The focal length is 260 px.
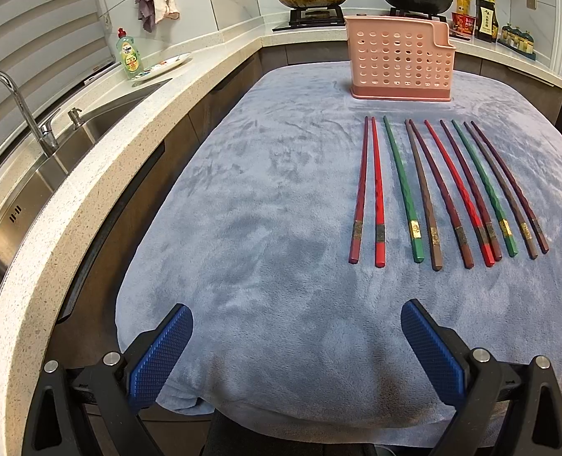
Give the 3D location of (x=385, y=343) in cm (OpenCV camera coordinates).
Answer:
(7.0, 7.9, 15.0)

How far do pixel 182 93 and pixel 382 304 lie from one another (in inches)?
16.89

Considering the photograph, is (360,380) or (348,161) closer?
(360,380)

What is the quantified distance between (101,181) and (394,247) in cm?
31.7

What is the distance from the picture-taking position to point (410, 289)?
0.17 meters

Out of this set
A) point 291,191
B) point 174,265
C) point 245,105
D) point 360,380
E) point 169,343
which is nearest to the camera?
point 169,343

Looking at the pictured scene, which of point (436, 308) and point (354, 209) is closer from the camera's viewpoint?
point (436, 308)

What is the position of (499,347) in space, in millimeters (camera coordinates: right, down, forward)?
(159, 89, 119)

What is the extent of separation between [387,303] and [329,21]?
1066 millimetres

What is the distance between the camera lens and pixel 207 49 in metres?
0.69

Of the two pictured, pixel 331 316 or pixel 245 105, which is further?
pixel 245 105

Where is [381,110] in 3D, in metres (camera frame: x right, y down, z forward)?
(0.152, -0.180, 0.339)

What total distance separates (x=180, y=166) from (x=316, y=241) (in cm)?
32.0

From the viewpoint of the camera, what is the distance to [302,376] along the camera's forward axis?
149 mm

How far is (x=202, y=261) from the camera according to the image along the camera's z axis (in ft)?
0.74

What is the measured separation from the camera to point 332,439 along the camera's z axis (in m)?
0.13

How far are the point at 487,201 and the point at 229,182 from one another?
0.29 meters

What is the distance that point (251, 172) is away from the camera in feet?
0.97

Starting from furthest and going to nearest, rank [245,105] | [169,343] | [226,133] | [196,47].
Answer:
[196,47] > [245,105] > [226,133] > [169,343]

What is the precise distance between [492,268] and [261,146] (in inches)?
11.79

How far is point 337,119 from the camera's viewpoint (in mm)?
340

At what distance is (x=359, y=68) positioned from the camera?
13.34 inches

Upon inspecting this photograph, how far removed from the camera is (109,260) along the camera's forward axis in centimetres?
27.2
